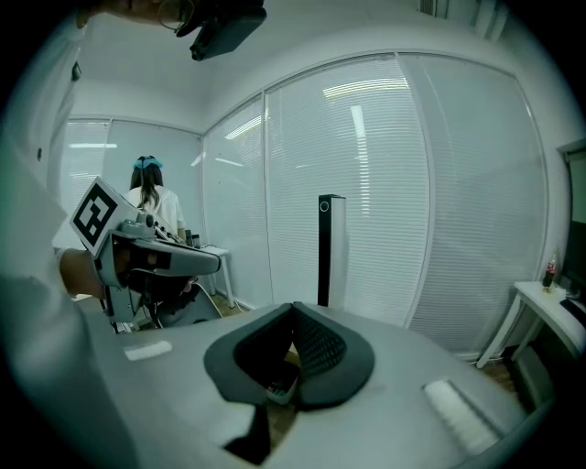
1. Say which is nearer to the lens: the spot at pixel (383, 146) or the spot at pixel (264, 245).
The spot at pixel (383, 146).
2. Which one is closer to the lens, the spot at pixel (309, 165) or the spot at pixel (389, 232), in this image?
The spot at pixel (389, 232).
3. Which is more close to camera, the spot at pixel (275, 302) or the spot at pixel (362, 140)?
The spot at pixel (362, 140).
4. If you measured straight from the spot at pixel (333, 111) to the spot at pixel (275, 302) with a ruler, what would you get?
168.5 centimetres.
5. Give the depth of the spot at pixel (333, 111) relative to the camera.
74.6 centimetres.
6. Tell me how far it is between the spot at pixel (389, 232) and the spot at pixel (362, 140).
58.9 centimetres.
